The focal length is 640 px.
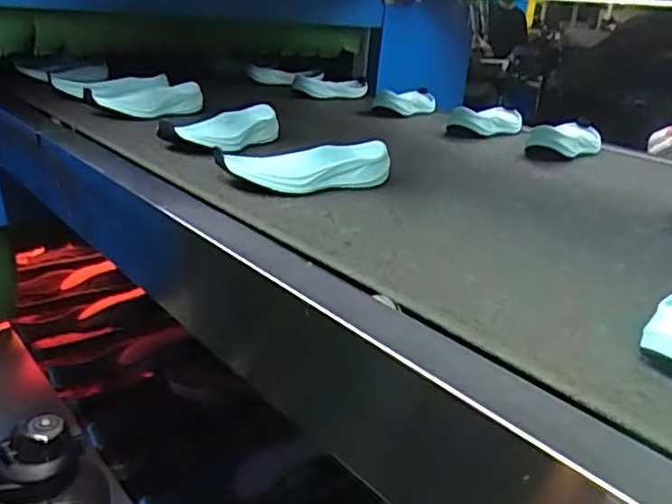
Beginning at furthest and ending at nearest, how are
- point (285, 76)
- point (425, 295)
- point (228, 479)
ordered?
point (285, 76)
point (228, 479)
point (425, 295)

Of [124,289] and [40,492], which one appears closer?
[40,492]

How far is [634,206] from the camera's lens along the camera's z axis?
0.70 metres

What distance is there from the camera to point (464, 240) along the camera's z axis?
56.8 cm

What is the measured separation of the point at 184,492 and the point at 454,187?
561 millimetres

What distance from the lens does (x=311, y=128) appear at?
3.690 ft

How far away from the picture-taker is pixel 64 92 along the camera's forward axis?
1.15 metres

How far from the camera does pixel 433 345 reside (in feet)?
1.18

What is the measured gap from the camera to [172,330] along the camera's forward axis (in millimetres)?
1225

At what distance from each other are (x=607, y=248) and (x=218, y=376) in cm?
71.6

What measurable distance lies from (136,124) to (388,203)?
0.46 meters

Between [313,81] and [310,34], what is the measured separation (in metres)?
0.12

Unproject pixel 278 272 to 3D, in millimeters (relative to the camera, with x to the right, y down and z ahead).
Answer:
(-38, 14, 432)

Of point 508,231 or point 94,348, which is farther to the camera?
point 94,348

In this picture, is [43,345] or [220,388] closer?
[220,388]

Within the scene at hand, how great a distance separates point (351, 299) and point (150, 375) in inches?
32.87

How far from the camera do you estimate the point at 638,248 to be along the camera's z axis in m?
0.57

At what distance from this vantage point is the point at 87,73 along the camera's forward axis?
1.19 meters

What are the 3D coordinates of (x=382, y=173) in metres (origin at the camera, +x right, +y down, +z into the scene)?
(0.049, -0.083, 0.679)

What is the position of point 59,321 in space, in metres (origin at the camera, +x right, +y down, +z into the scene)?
(-0.574, 0.144, 1.325)

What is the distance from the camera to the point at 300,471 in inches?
34.55

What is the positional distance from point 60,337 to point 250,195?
2.820ft

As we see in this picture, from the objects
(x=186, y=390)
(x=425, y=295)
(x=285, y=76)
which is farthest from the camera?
(x=285, y=76)
